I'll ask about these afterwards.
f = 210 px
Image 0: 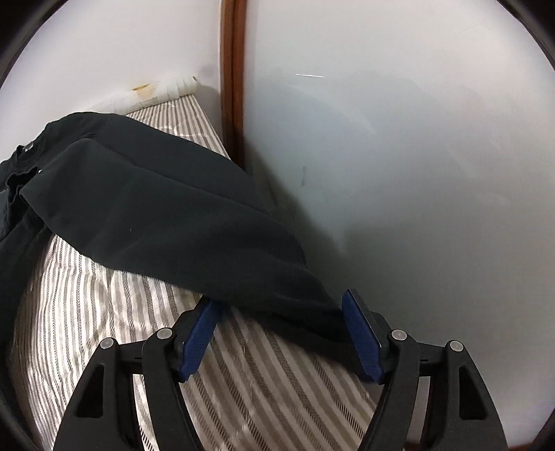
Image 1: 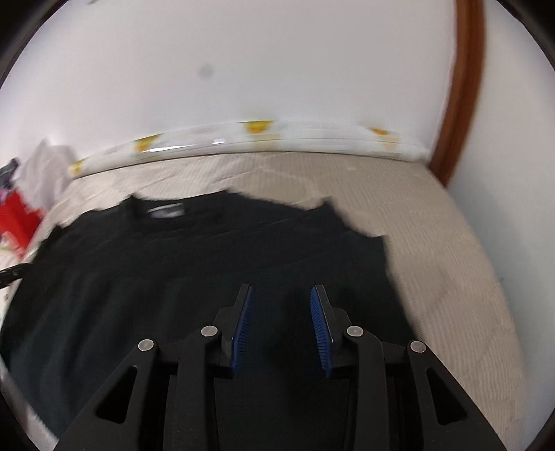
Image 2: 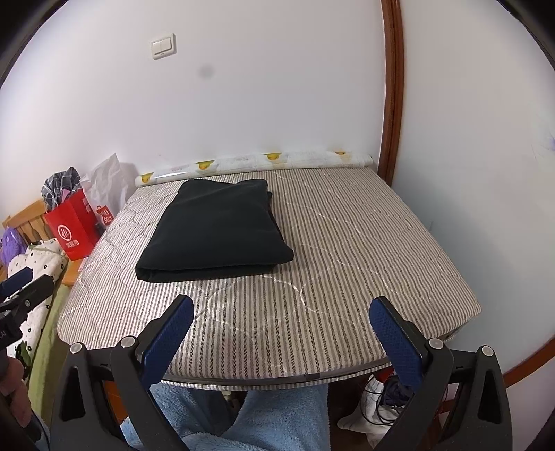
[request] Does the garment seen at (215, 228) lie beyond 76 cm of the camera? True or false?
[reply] False.
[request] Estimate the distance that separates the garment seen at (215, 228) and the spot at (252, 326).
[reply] ~18.6 cm.
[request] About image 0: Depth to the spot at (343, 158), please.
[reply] ~26.1 cm.
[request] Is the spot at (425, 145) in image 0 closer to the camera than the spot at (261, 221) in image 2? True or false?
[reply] True.
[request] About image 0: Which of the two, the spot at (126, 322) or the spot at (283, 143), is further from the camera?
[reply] The spot at (283, 143).
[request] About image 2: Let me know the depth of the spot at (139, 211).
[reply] ~56.5 cm.
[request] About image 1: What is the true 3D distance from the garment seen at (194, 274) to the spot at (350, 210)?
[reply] ~19.1 cm.
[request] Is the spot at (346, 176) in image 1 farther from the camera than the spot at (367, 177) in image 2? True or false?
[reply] False.
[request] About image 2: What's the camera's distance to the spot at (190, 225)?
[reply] ~39.3 cm.
